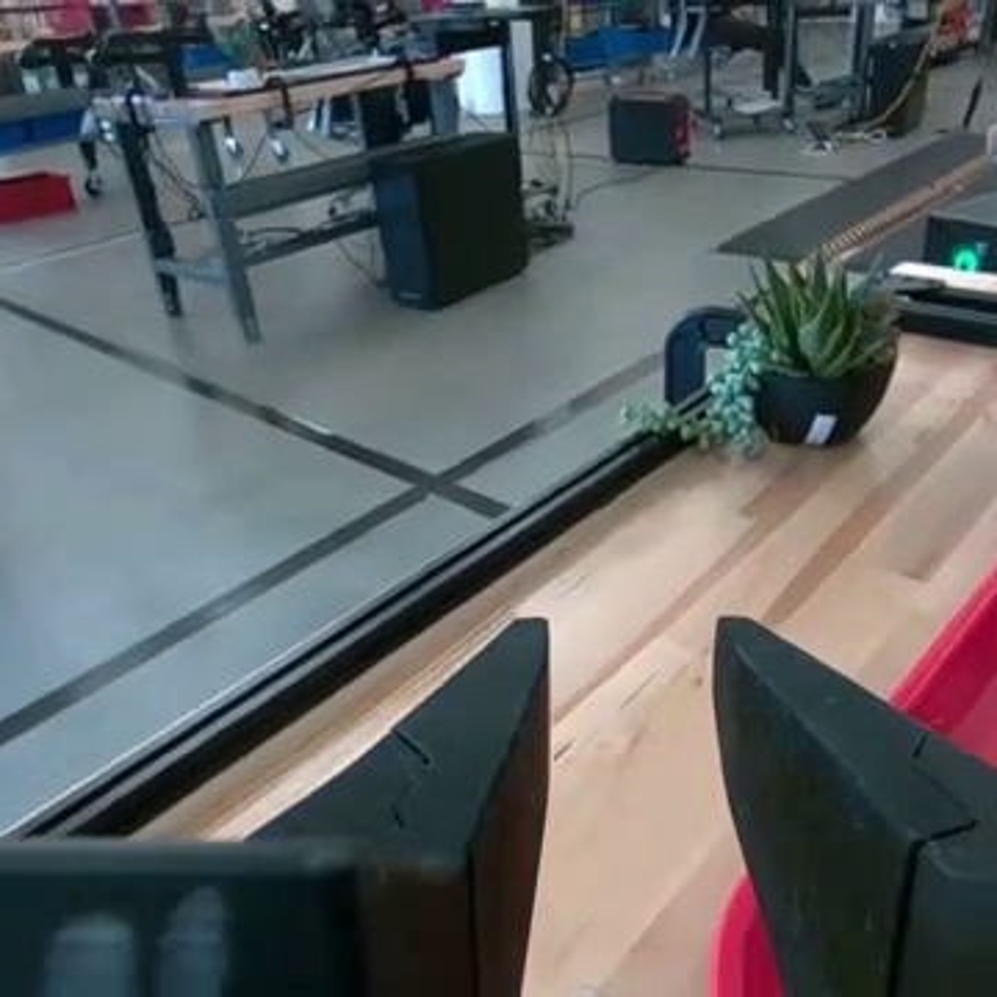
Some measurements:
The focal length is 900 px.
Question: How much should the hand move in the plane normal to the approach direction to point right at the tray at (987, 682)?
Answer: Move 17.9cm to the right and 15.4cm down.

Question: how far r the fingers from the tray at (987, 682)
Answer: My estimate: 34.5cm.

